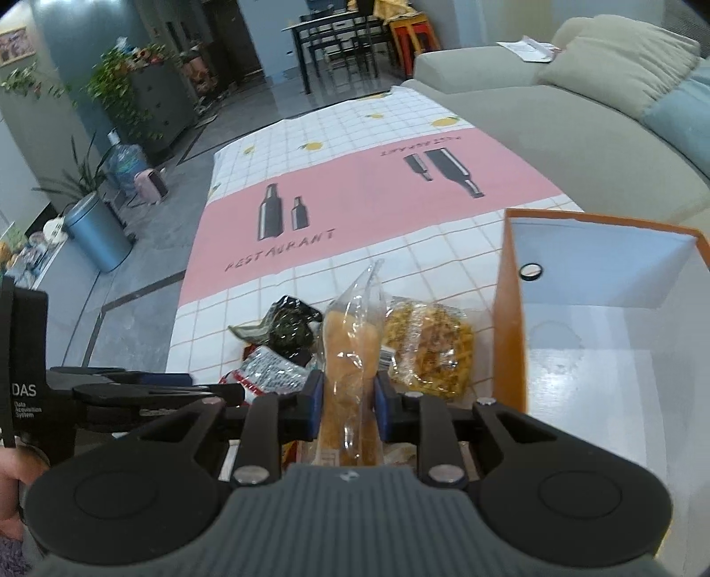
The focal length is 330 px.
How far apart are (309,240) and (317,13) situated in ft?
13.329

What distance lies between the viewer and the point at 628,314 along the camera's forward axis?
260 mm

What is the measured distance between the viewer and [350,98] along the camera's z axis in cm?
236.2

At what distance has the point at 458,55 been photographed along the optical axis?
33.58 inches

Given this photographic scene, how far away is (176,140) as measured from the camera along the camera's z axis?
293.8 centimetres

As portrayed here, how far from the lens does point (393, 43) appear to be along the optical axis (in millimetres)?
2281

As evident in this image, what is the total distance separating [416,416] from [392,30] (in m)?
3.008

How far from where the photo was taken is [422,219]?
0.432m

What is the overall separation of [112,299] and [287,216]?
1265 mm

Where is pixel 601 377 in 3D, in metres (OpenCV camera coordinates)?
(0.229, 0.071, 0.234)

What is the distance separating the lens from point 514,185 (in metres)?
0.439

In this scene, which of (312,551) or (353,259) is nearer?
(312,551)

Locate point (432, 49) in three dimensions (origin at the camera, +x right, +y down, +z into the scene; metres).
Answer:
(0.673, -2.069, 2.117)

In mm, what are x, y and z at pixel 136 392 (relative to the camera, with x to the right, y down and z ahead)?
(-121, 53, 154)

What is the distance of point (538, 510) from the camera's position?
0.042 m

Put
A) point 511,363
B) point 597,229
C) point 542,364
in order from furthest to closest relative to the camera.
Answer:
1. point 542,364
2. point 597,229
3. point 511,363

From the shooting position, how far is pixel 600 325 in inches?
10.40

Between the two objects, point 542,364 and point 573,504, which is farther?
point 542,364

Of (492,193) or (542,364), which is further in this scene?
(492,193)

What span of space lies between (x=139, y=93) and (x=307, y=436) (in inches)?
125.33

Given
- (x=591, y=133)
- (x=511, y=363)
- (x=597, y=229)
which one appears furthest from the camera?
(x=591, y=133)

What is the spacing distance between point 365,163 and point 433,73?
619mm

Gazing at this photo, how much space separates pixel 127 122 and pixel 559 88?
9.850 ft
